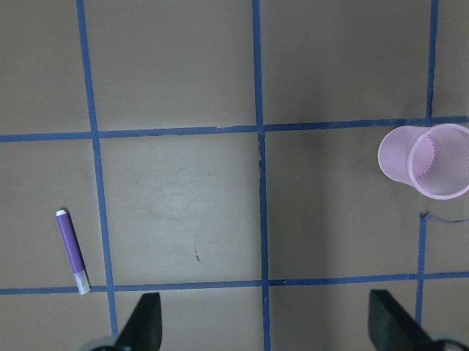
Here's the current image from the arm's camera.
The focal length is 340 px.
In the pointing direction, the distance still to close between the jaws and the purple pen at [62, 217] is 13.2 in.
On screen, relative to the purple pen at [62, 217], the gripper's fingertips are lower.
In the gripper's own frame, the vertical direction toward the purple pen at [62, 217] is down.
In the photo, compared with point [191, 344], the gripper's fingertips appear higher.
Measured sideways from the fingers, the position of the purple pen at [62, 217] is 10.7 in left.
